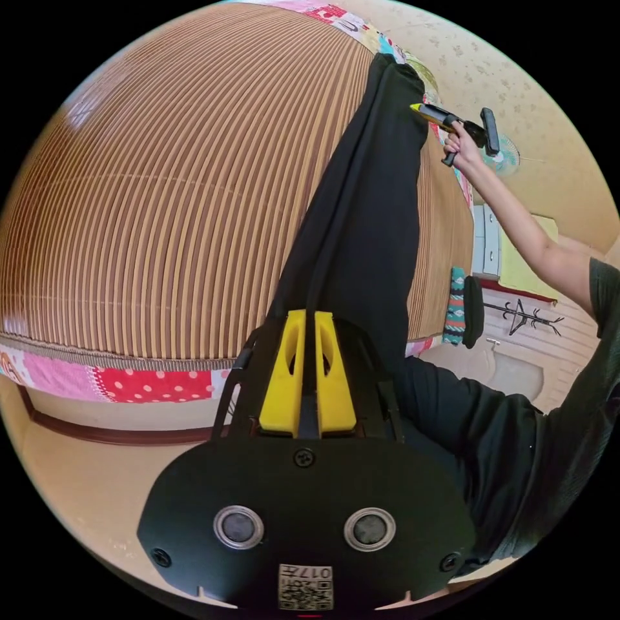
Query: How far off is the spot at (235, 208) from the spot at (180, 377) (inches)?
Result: about 8.0in
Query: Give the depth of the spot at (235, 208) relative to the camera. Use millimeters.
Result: about 163mm
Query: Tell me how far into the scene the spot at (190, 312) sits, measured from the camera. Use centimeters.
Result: about 16.5cm
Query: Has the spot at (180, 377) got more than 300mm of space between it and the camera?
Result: no
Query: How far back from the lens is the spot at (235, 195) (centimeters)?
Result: about 15.9cm
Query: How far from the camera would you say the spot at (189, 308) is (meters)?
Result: about 0.164m
